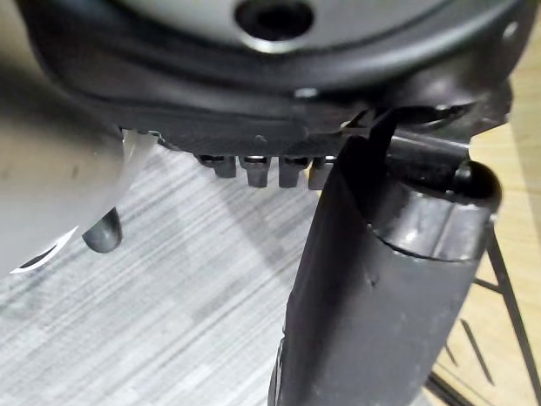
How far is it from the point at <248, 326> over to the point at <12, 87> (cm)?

73.9 cm.

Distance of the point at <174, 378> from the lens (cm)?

68.8 cm.

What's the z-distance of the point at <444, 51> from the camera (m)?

0.040 m.

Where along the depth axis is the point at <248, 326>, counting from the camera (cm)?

71.6 cm.

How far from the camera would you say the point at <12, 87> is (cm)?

8.5 cm.

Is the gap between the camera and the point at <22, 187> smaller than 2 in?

No.

